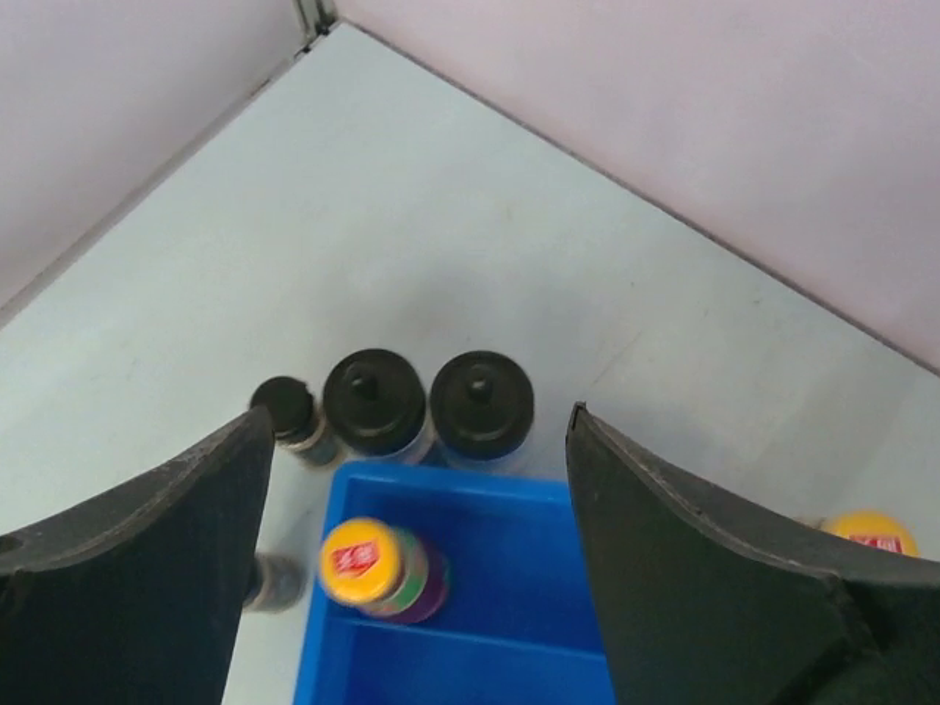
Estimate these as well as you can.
the tray at 486,566 forward separation from the gripper tips along the tool axis (mm) = 77
